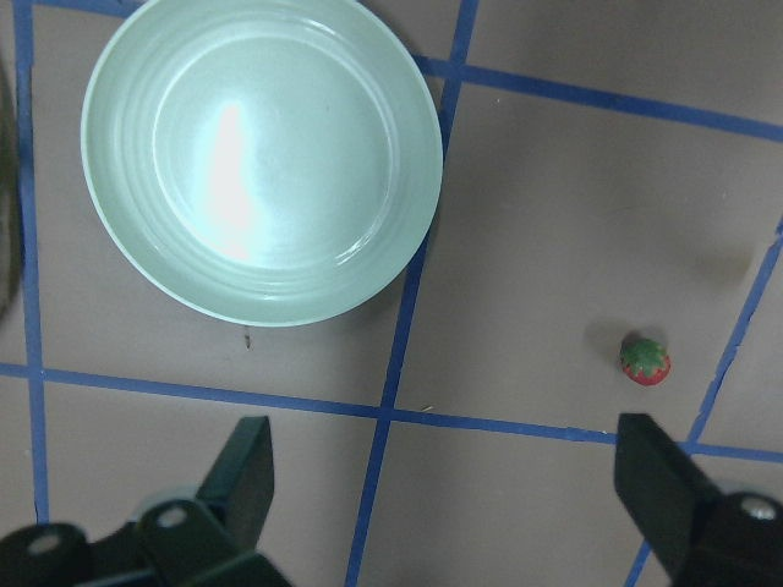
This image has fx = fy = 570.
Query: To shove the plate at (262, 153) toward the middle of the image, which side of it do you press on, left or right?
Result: left
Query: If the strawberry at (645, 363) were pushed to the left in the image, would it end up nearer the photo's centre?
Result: yes
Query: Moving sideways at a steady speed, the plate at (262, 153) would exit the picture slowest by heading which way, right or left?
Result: right
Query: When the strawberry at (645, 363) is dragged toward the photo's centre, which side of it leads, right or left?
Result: left
